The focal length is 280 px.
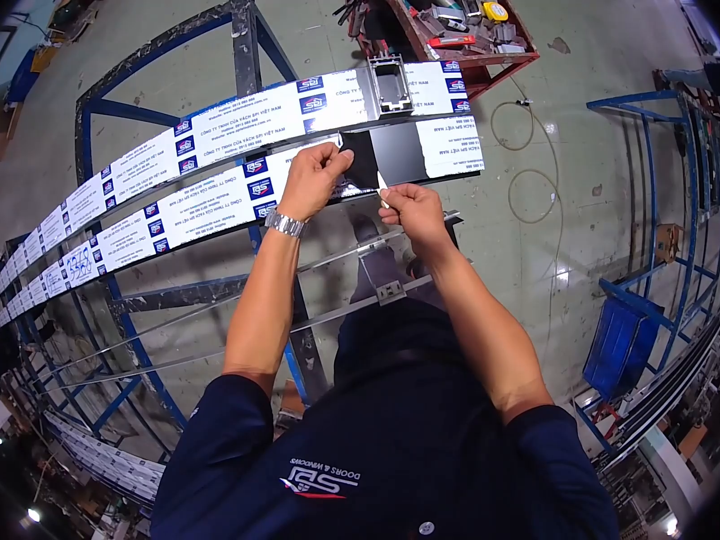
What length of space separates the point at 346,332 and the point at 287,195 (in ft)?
1.079

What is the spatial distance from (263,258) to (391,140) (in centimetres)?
26.8

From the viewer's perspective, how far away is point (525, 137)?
3.781 feet

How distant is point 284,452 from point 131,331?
0.723m

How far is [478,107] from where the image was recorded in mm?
1103

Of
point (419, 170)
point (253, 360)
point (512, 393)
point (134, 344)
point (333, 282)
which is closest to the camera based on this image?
point (512, 393)

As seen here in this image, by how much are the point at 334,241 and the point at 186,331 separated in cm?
114.5

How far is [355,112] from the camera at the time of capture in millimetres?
386

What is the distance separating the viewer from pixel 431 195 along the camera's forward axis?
0.392 meters

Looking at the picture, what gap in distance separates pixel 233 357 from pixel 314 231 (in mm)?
1038

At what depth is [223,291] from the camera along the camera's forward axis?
536 millimetres

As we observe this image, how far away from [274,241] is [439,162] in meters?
0.288

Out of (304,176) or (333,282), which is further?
(333,282)

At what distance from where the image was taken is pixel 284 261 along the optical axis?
349 mm

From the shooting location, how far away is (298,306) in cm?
58.3

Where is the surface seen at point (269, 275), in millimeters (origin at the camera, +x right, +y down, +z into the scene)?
(-117, 7, 343)

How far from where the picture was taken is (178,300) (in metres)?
0.541

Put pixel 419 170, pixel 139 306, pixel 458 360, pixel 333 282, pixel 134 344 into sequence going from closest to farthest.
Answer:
1. pixel 458 360
2. pixel 419 170
3. pixel 139 306
4. pixel 134 344
5. pixel 333 282

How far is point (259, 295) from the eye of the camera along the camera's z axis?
13.46 inches

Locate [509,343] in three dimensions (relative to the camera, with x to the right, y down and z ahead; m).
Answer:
(0.184, 0.092, 0.297)

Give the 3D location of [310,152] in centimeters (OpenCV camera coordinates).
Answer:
(-6.5, -15.4, 33.5)

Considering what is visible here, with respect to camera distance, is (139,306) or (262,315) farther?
(139,306)
